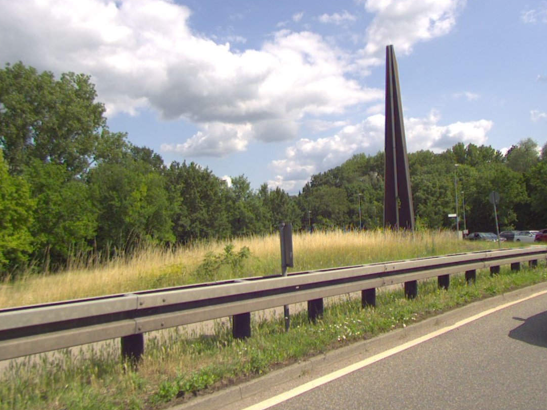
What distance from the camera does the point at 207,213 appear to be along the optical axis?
71403 millimetres

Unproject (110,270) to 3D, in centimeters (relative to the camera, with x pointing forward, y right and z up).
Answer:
(1226, -398, -153)

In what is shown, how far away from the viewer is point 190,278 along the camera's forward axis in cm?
1337

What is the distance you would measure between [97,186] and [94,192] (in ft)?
5.90

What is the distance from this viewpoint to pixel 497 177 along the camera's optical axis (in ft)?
246

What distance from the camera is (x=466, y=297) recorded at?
8470 millimetres

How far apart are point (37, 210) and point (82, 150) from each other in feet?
76.0

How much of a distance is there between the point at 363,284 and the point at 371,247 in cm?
1318

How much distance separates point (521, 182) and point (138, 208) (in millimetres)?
53267

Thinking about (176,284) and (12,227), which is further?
(12,227)

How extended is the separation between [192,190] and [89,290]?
197ft

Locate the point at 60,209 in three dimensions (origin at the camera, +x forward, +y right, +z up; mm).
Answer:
(49087, -20782, -370)

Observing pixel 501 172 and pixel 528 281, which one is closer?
pixel 528 281

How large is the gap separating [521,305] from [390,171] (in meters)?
22.3

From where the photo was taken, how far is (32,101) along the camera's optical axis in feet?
234

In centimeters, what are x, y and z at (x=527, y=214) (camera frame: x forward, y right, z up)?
(7549, 3844, -136)

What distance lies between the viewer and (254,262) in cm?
1476

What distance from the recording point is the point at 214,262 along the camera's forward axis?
540 inches

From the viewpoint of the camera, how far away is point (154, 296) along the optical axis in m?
10.6

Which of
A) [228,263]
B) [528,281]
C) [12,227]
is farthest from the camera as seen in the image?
[12,227]

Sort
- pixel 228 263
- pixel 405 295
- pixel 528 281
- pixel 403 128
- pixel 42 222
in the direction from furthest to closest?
1. pixel 42 222
2. pixel 403 128
3. pixel 228 263
4. pixel 528 281
5. pixel 405 295

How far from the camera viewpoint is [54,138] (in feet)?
227

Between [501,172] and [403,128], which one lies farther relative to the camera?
[501,172]
